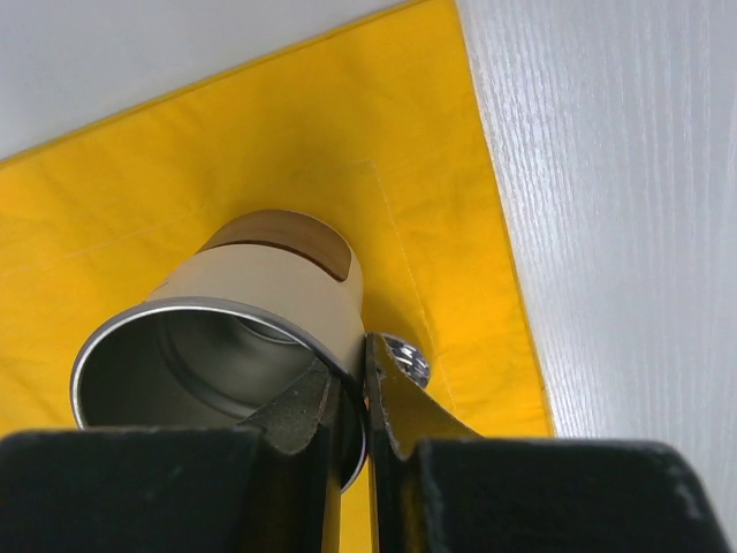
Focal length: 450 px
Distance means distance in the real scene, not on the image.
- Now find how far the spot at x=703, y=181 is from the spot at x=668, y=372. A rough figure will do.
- About 10 centimetres.
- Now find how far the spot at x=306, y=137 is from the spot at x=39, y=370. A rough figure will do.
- About 19 centimetres.
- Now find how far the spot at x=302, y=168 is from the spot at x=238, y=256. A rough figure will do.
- About 6 centimetres.
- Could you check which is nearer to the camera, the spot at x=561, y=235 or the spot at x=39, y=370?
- The spot at x=561, y=235.
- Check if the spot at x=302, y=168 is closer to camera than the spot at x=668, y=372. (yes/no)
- Yes.
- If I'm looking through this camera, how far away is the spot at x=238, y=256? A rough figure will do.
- About 13 centimetres.
